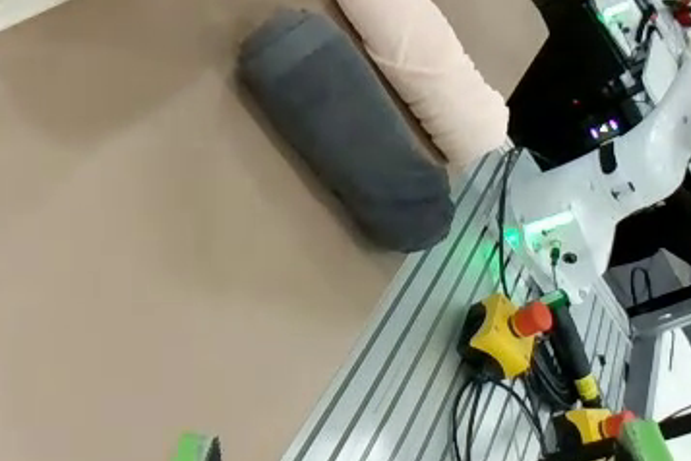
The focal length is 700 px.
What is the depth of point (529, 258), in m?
1.022
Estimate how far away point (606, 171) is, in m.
0.972
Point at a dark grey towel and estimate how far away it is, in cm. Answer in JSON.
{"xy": [308, 76], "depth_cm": 47.7}
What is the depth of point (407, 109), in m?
0.671
